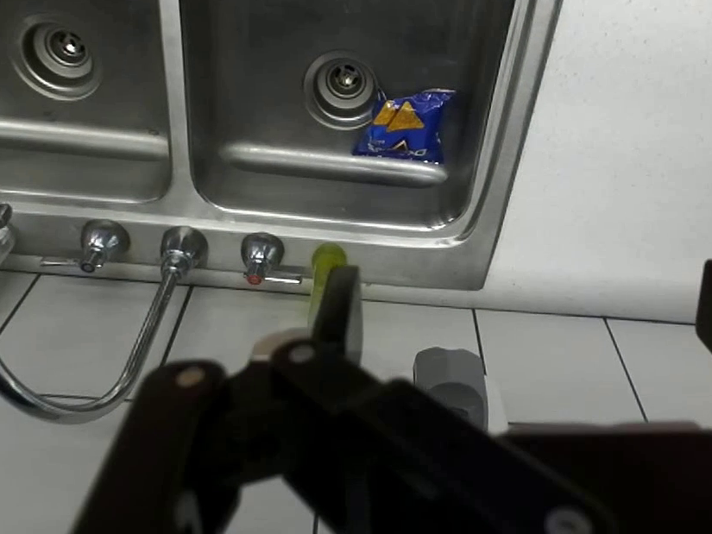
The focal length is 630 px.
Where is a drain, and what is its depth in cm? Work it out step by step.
Pixel: (54, 58)
Opposite edges: (46, 95), (68, 27)
Size in pixels = sqrt((68 - 46)^2 + (95 - 27)^2) = 71 px
True size: about 9.8 cm
Distance from the camera = focal length * true size / size in pixels = 630 * 9.8 / 71 = 87.0 cm
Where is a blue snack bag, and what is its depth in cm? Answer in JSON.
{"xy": [400, 135], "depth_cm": 84.1}
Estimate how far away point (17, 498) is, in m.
0.614
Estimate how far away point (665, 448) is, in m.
0.091
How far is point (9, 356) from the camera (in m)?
0.747
